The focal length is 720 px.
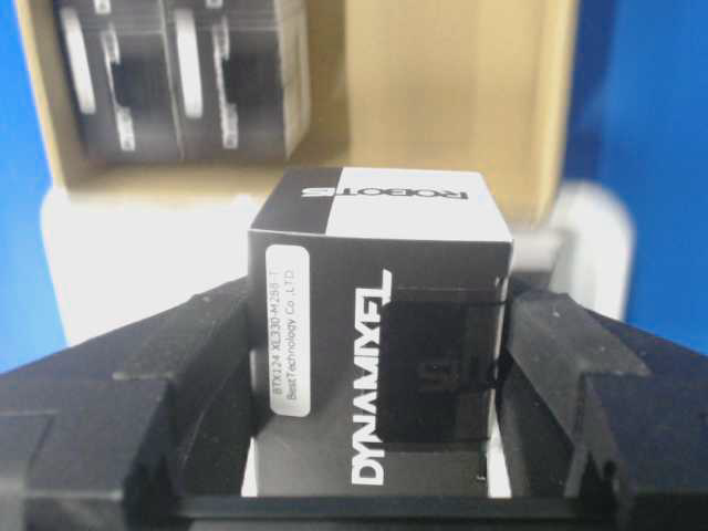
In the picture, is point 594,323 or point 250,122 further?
point 250,122

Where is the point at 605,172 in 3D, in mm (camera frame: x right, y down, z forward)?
(122, -50, 347)

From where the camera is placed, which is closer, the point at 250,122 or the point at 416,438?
the point at 416,438

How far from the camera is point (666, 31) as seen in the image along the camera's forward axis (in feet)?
1.039

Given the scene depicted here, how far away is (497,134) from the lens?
353 mm

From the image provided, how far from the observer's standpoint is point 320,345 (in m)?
0.131

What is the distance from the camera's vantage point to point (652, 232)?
354mm

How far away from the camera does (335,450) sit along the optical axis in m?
0.140

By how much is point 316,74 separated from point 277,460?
248 millimetres

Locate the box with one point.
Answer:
[381,333]

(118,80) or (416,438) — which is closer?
(416,438)

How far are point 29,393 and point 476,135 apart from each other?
11.72 inches

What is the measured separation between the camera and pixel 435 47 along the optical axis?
0.341m

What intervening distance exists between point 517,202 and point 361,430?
0.194 metres

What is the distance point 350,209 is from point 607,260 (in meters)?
0.233

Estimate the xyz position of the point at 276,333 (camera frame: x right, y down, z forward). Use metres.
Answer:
(-0.014, 0.010, 0.132)

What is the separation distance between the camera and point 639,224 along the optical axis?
1.158ft

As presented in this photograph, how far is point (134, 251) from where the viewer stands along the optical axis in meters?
0.401
